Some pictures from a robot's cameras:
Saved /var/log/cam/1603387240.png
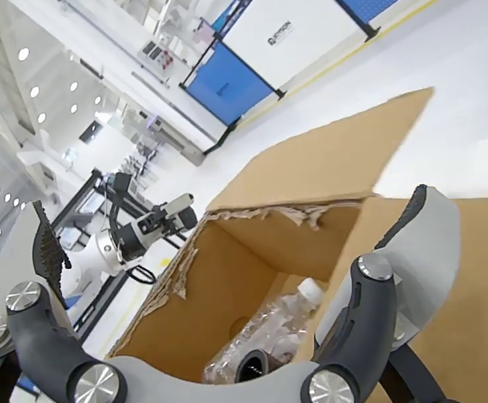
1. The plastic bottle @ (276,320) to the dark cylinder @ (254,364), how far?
2.4 in.
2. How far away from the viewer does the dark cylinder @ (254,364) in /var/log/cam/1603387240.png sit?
13.8 in.
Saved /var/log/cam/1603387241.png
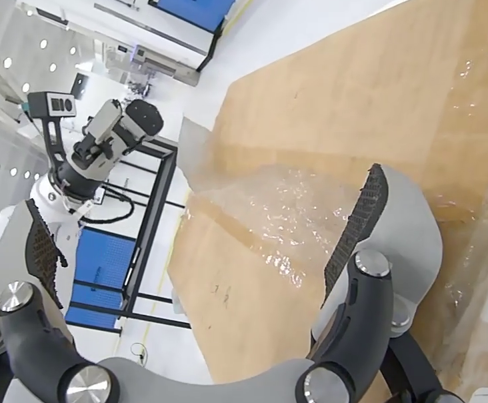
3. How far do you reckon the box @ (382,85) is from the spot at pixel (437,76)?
1.1 in.
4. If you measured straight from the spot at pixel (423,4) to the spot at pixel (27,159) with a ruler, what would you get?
278.8 in.
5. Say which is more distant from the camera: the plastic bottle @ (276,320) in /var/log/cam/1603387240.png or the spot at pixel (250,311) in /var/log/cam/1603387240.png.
The spot at pixel (250,311) in /var/log/cam/1603387240.png.
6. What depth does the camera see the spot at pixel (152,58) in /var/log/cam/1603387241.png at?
173.3 in.
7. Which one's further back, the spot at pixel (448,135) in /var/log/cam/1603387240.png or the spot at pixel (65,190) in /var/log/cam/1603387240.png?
The spot at pixel (65,190) in /var/log/cam/1603387240.png.
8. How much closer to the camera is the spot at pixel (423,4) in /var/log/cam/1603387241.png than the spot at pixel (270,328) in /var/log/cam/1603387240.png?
10.2 in.
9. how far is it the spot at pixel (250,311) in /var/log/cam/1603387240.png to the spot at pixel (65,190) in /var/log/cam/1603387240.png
248.9 in.
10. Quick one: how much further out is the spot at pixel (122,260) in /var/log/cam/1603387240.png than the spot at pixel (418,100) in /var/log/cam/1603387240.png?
11.3 in.
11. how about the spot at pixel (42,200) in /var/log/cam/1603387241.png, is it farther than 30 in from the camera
No.
